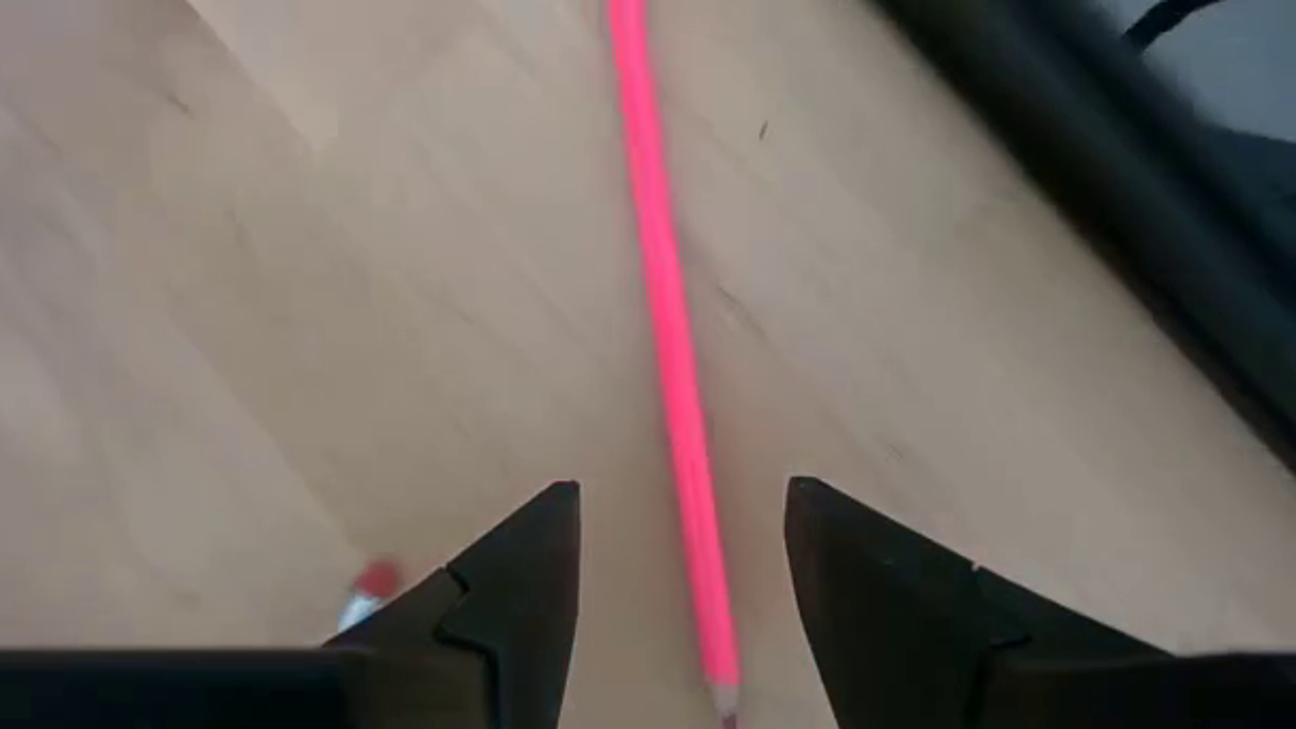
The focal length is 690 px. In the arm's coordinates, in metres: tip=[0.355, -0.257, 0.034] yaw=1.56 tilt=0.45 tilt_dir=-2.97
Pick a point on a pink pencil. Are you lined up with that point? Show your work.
Pink pencil: pixel (666, 353)
Spot straight below the gripper: (679, 490)
Gap right in the image ≈ -0.003 m
Gap up in the image ≈ 0.028 m
Image right, in the arm's axes = (cos(yaw), sin(yaw)) = (cos(1.56), sin(1.56)) = (0.011, 1.000)
Image up, in the arm's axes = (-sin(yaw), cos(yaw)) = (-1.000, 0.011)
Move = gap right · image right + gap up · image up = -0.003 · (0.011, 1.000) + 0.028 · (-1.000, 0.011) = (-0.028, -0.003) m
New position = tip + move = (0.355, -0.257) + (-0.028, -0.003) = (0.327, -0.260) m
Distance to move = √((-0.028)² + (-0.003)²) = 0.028 m
Lined up (within 0.02 m)? 0.028 ≥ 0.02, so no
